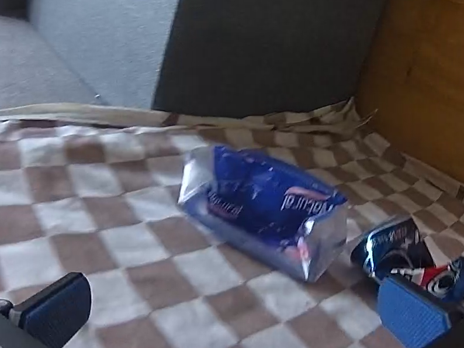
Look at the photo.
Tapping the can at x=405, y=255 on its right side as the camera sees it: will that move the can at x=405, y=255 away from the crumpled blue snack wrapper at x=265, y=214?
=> no
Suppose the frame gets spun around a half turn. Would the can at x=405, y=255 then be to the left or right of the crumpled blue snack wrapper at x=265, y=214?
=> left
